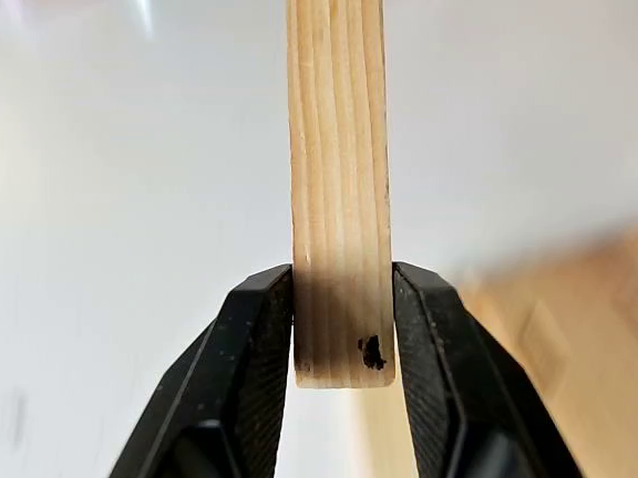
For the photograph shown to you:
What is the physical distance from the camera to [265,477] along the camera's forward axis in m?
0.066

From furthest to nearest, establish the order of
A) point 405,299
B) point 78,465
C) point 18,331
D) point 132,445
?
1. point 18,331
2. point 78,465
3. point 405,299
4. point 132,445

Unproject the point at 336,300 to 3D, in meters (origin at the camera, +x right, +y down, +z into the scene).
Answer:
(0.005, 0.017, 0.093)

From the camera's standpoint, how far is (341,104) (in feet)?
0.335

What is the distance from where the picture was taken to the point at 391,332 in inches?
3.60

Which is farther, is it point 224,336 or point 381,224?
point 381,224

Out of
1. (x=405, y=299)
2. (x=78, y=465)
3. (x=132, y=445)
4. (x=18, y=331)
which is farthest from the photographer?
(x=18, y=331)

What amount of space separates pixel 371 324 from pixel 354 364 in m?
0.012

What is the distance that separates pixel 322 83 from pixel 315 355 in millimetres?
80

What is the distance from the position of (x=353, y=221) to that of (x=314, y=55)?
5.3cm

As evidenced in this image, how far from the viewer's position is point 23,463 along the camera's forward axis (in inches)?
7.69

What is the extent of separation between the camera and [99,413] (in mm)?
215

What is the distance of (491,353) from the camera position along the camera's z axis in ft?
0.191

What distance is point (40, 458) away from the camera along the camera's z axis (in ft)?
0.648

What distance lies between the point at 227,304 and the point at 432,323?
0.042m

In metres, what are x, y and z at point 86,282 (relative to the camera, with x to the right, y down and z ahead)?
(-0.187, 0.036, 0.280)

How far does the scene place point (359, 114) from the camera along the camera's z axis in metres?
0.101

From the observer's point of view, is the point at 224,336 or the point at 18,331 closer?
the point at 224,336

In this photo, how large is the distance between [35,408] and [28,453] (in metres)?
0.026

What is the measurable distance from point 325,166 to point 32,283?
296 mm

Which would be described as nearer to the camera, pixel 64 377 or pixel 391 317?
pixel 391 317

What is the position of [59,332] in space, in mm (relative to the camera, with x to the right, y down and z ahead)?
(-188, 68, 250)

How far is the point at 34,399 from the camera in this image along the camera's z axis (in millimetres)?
219
